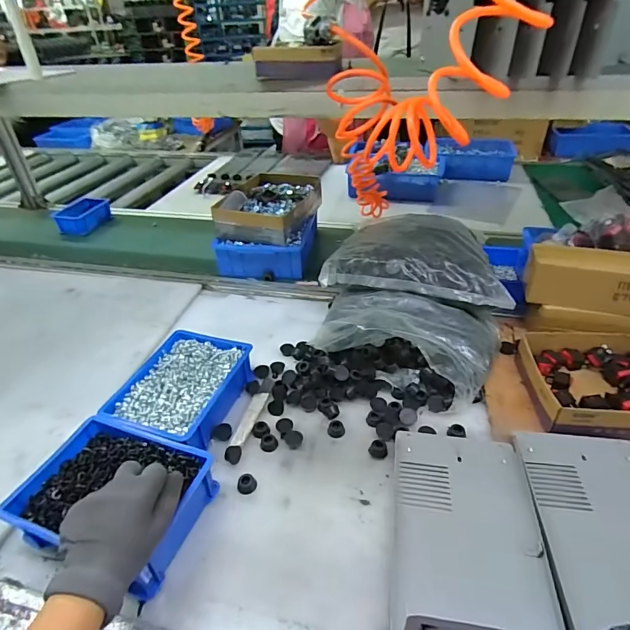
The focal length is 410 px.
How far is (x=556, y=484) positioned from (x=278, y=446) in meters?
0.356

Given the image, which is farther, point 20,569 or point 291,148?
point 291,148

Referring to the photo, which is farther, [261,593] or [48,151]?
[48,151]

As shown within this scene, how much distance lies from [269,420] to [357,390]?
0.467ft

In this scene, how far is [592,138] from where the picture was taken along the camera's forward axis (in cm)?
158.8

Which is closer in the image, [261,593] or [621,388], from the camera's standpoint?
[261,593]

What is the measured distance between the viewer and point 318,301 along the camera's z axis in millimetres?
869

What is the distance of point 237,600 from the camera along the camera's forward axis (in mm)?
436

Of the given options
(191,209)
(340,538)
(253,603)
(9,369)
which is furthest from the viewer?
(191,209)

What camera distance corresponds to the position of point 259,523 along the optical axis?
19.74 inches

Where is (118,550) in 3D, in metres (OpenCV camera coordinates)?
(-0.177, 0.213, 0.374)

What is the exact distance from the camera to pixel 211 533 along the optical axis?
494mm

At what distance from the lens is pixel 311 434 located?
598 millimetres

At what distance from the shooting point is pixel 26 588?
1.480ft

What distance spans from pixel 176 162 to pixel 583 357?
5.845 ft

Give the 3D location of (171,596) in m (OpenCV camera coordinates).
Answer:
(-0.151, 0.297, 0.437)

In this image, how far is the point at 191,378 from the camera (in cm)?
63.9

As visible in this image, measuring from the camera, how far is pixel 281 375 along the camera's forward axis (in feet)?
2.268

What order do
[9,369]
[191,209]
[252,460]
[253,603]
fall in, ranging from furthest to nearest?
[191,209]
[9,369]
[252,460]
[253,603]

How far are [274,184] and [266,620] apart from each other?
87.8cm

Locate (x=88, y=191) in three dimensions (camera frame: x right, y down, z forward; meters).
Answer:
(-0.954, -0.522, 1.741)

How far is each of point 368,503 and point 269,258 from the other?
54.6cm

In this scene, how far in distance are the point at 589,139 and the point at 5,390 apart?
1.980 meters
